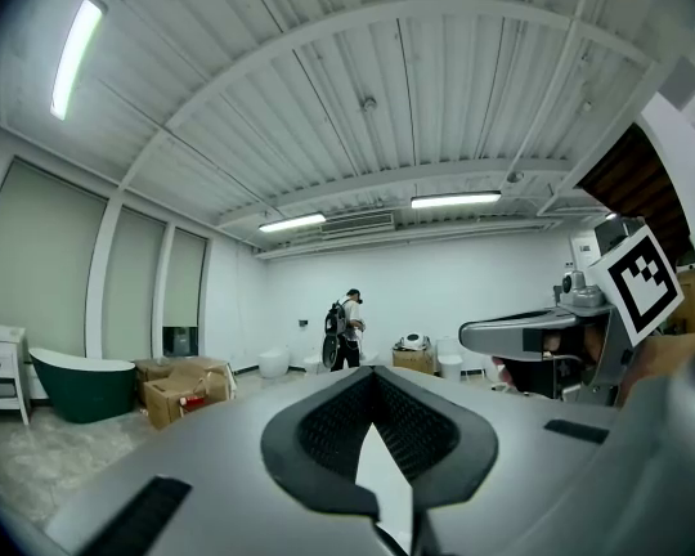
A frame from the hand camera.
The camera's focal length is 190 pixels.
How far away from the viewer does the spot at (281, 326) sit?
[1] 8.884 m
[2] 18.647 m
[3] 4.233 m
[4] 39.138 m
[3]
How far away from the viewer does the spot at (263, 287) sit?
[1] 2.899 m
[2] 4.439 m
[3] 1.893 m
[2]
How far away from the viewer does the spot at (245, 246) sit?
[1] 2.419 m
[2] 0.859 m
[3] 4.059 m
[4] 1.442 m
[3]
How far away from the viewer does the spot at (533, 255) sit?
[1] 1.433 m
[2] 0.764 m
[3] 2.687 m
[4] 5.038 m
[3]
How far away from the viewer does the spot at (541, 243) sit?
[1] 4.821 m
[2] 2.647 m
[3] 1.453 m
[2]
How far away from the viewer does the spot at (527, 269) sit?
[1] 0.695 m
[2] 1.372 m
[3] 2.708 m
[3]
